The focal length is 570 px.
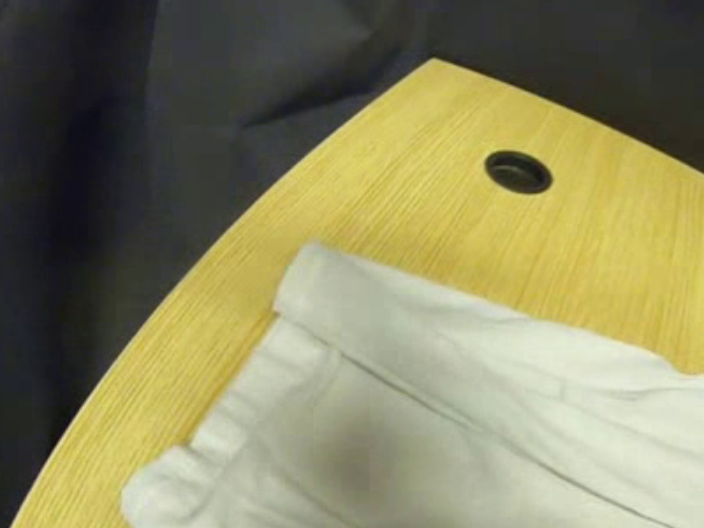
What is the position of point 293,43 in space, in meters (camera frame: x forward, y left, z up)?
(0.448, 0.065, 0.215)

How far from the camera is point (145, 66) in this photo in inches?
16.47

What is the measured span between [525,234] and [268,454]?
247 mm

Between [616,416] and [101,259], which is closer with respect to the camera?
[616,416]

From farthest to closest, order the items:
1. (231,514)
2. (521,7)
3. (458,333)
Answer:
(521,7)
(458,333)
(231,514)

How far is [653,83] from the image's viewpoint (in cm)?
44.0

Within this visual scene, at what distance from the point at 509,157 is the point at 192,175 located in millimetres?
283

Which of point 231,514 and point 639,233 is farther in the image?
point 639,233

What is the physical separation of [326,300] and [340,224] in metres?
0.094

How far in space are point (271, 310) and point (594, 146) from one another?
349 millimetres

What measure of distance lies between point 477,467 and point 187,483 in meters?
0.141

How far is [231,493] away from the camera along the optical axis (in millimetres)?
230

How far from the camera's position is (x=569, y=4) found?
42.4 centimetres

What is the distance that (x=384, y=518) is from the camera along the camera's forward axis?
22.9cm

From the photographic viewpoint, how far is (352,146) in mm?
436

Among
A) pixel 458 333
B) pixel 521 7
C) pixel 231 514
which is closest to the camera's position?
pixel 231 514

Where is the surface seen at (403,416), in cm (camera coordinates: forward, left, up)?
(26.8, -2.4, -8.6)

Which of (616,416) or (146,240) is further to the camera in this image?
(146,240)

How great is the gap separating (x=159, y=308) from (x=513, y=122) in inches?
14.02

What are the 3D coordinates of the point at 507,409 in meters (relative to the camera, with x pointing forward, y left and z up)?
(0.270, -0.079, -0.085)

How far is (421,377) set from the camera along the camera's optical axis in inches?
10.93

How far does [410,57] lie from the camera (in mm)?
532

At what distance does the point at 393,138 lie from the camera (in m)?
0.450
